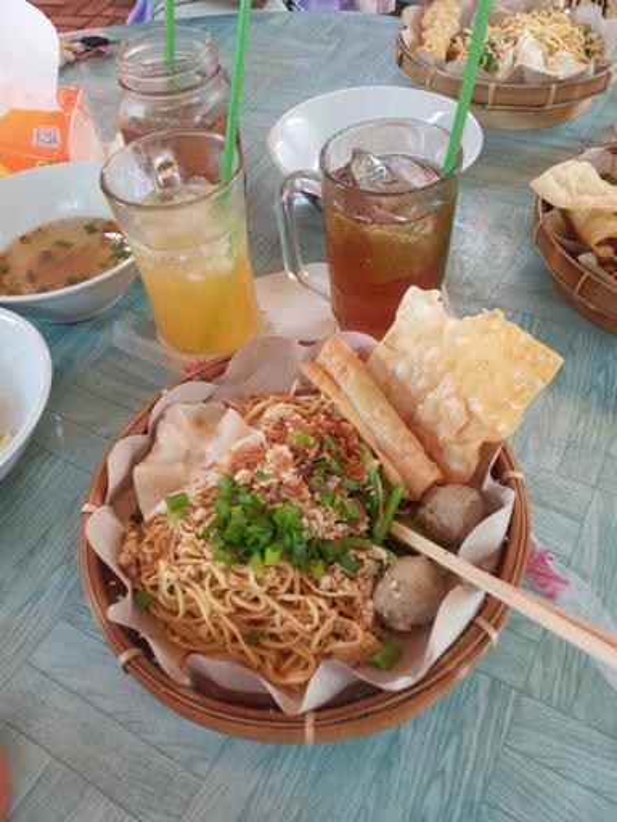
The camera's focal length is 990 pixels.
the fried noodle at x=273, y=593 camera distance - 19.0 inches.
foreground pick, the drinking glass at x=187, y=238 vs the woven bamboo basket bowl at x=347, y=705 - The woven bamboo basket bowl.
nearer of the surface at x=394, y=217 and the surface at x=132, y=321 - The surface at x=394, y=217.
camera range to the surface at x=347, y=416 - 20.6 inches.
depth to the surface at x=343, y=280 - 23.6 inches.
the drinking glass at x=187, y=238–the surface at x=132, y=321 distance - 4.9 inches.
